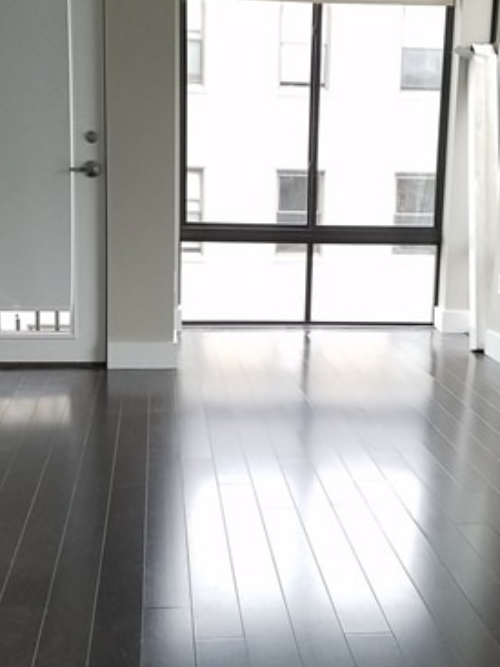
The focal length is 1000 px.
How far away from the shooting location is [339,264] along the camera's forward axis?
271 inches

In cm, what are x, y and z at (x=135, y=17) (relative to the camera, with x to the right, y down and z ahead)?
(-58, -160, 509)

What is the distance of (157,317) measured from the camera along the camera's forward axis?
5401mm

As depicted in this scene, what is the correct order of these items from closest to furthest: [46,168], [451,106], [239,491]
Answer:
[239,491]
[46,168]
[451,106]

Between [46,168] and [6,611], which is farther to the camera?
[46,168]

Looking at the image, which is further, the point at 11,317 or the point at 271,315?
the point at 271,315

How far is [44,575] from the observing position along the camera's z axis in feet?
9.53

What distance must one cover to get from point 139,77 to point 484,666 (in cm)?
363

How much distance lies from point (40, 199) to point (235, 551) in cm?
282

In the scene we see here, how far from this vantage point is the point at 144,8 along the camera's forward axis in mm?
5082

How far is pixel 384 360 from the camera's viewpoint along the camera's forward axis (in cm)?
582

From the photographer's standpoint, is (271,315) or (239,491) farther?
(271,315)

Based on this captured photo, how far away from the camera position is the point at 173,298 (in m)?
5.43

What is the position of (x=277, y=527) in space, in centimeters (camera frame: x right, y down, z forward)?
(9, 62, 323)

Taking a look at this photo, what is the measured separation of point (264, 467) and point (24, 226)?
221cm

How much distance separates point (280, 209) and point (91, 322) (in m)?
1.87

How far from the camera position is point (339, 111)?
672 centimetres

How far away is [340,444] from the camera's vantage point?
13.6 ft

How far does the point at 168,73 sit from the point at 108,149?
0.50 meters

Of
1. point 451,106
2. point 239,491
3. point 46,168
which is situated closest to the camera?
point 239,491

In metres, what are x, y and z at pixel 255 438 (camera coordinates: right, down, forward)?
(0.02, 0.44, 4.19)

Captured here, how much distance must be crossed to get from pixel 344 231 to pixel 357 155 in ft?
1.73

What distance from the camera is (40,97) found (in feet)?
17.0
